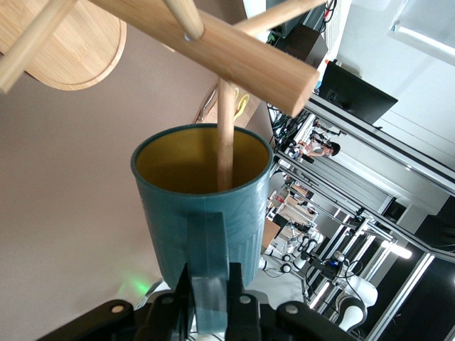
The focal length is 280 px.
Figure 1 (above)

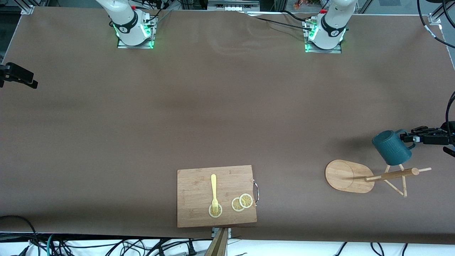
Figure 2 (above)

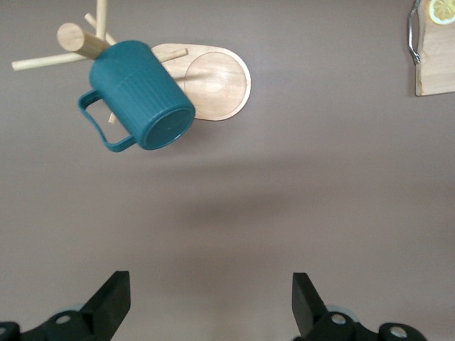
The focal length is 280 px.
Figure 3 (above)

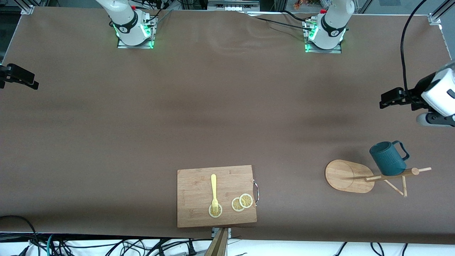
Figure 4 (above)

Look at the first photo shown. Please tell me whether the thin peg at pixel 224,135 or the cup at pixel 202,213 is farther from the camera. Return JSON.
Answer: {"estimate": "thin peg"}
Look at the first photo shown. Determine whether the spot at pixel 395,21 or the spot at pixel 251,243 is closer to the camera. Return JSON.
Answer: {"estimate": "spot at pixel 251,243"}
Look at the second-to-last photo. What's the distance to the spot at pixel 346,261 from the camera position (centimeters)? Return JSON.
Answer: {"estimate_cm": 62.1}
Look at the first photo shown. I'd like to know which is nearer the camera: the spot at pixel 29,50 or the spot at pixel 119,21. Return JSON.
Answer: {"estimate": "spot at pixel 29,50"}
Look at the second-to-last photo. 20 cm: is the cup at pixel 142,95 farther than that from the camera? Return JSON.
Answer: {"estimate": true}
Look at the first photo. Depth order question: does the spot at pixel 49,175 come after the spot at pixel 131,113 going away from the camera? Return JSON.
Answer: {"estimate": false}
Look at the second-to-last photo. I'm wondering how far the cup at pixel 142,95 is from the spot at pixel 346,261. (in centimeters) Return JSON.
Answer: {"estimate_cm": 56.5}
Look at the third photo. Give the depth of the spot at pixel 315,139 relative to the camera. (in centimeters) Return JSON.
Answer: {"estimate_cm": 55.9}
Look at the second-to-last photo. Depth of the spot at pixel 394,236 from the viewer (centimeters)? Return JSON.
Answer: {"estimate_cm": 60.7}
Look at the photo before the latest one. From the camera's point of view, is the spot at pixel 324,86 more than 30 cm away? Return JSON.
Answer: {"estimate": true}
